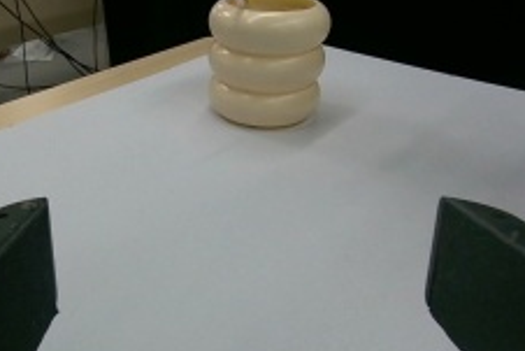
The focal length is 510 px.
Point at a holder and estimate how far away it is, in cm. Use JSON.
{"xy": [268, 56], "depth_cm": 41.0}
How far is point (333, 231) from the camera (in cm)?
32.4
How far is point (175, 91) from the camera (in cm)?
51.8
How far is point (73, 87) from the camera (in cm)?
57.8
